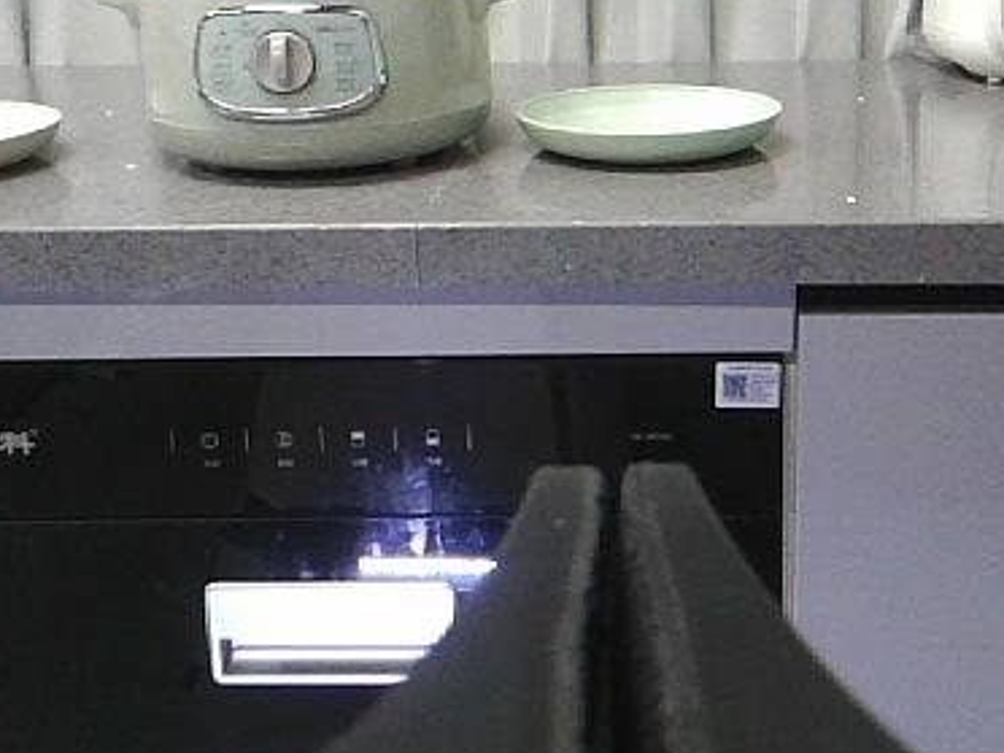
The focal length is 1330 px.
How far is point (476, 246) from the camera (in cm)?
79.1
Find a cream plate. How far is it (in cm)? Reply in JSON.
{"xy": [643, 136], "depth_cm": 89.7}
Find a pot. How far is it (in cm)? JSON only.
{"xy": [276, 71], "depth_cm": 84.3}
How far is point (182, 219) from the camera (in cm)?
81.2
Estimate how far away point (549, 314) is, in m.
0.81
